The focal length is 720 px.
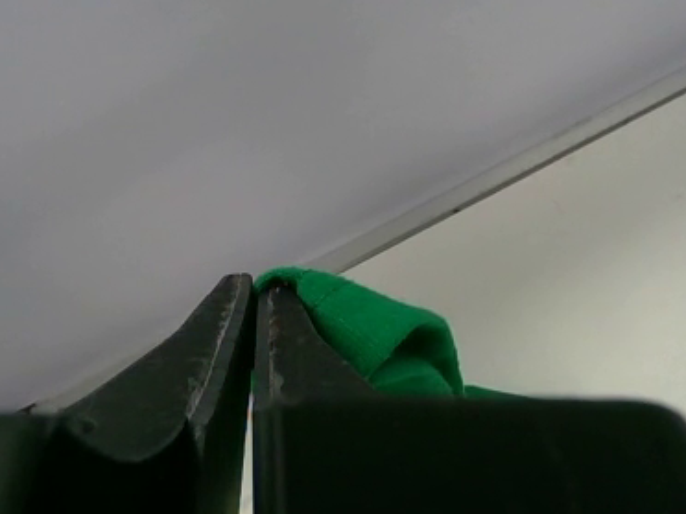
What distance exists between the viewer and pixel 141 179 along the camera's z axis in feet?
1.907

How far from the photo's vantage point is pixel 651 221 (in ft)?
2.193

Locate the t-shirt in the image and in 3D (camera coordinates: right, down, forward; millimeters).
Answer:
(371, 338), at (4, 13, 119)

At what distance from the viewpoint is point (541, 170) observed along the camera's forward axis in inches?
28.64

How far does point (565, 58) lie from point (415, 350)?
60.2 centimetres

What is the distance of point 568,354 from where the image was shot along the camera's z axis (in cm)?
63.3

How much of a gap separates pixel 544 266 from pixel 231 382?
2.035 ft

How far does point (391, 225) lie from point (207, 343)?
650mm

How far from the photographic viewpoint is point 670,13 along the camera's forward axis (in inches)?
26.46

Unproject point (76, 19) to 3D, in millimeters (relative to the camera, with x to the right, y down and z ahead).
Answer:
(-174, -156, 450)

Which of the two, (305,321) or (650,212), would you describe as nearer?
(305,321)

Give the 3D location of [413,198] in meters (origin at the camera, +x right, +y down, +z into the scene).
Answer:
(0.071, -0.061, 0.743)

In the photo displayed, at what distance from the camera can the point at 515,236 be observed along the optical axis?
0.701 metres

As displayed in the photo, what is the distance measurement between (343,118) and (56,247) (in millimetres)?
273

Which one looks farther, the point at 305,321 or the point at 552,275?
the point at 552,275

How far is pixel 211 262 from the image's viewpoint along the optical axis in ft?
2.307

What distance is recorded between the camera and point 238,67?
0.531 metres

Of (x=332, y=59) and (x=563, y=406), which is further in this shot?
(x=332, y=59)
